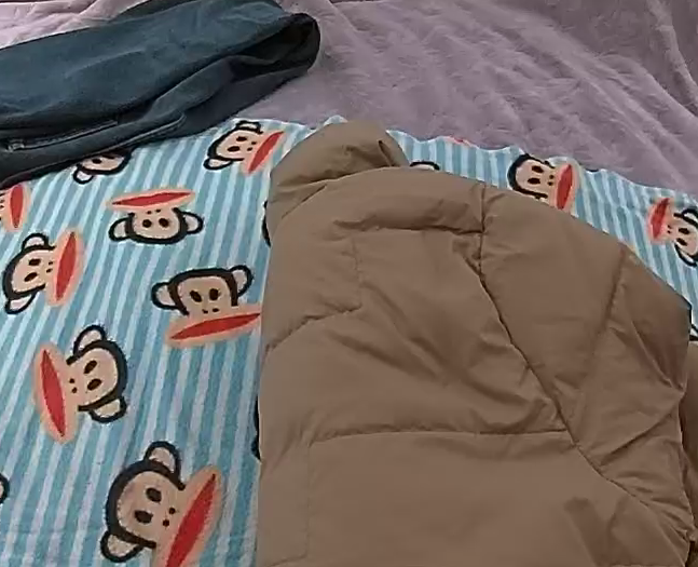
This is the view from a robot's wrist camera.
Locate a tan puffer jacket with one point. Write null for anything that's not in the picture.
(473, 409)
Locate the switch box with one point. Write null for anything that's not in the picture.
null
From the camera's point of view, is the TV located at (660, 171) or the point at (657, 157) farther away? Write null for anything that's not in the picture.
null
